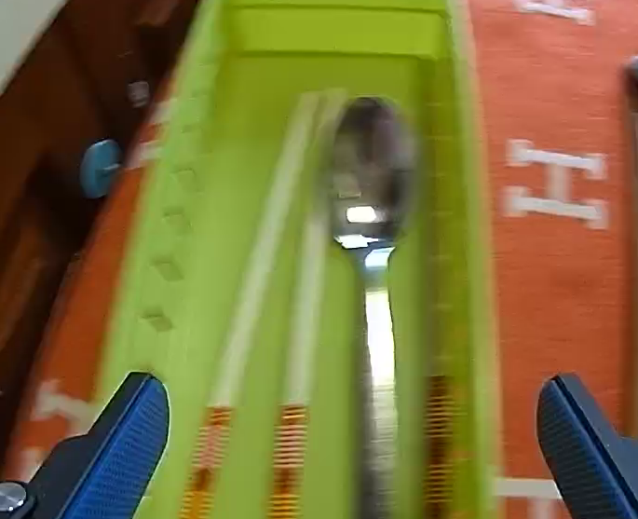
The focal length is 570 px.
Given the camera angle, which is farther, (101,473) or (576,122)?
(576,122)

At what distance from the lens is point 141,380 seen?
0.358ft

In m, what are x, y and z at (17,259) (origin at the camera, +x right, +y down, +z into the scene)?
(-0.168, 0.001, 0.288)

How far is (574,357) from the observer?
20.9cm

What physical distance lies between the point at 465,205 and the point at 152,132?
158mm

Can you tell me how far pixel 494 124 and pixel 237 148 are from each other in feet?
0.404

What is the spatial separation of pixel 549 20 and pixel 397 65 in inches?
4.28

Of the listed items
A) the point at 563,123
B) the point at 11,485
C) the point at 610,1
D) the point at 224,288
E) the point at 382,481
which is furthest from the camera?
the point at 610,1

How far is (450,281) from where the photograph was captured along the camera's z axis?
20.8 centimetres

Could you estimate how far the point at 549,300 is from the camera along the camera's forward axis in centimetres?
22.1

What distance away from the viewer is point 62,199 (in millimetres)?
317

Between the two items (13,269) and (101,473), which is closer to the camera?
(101,473)

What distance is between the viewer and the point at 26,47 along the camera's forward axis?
8.58 inches

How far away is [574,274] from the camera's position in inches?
8.87

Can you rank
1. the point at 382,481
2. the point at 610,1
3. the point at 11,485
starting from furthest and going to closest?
the point at 610,1, the point at 382,481, the point at 11,485

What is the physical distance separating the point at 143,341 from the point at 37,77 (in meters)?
0.167

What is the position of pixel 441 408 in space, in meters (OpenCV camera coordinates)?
(0.043, 0.054, 0.198)

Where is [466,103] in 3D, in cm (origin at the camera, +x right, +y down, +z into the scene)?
(5.7, -6.0, 21.0)

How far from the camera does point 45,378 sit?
212 millimetres

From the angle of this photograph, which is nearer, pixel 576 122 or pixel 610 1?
pixel 576 122

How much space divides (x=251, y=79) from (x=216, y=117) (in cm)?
3.5

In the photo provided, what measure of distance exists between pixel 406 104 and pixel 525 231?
0.279 feet

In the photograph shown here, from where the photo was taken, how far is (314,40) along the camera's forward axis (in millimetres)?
281
